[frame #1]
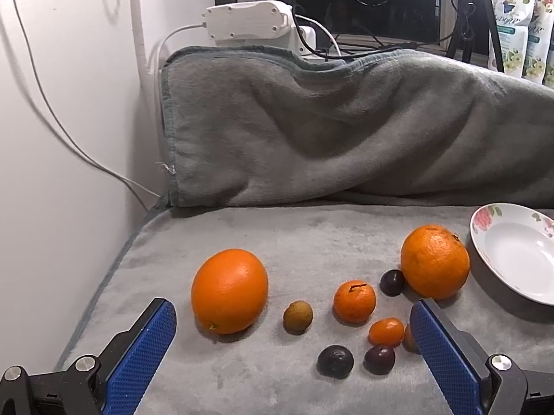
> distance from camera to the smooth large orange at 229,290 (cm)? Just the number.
21.7
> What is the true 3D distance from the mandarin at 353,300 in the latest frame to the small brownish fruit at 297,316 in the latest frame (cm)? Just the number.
4.7
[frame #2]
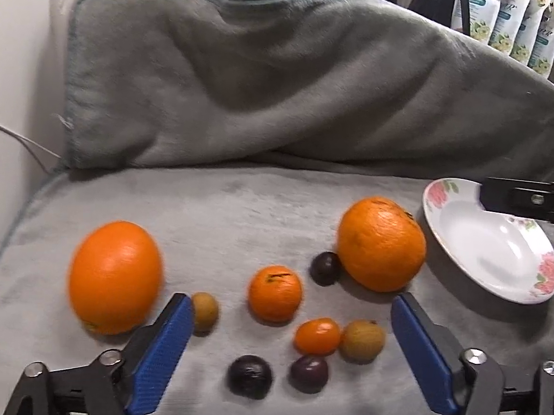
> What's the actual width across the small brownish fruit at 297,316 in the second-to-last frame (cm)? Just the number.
2.5
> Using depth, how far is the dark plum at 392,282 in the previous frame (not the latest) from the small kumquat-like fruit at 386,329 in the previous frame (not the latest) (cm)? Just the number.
5.7
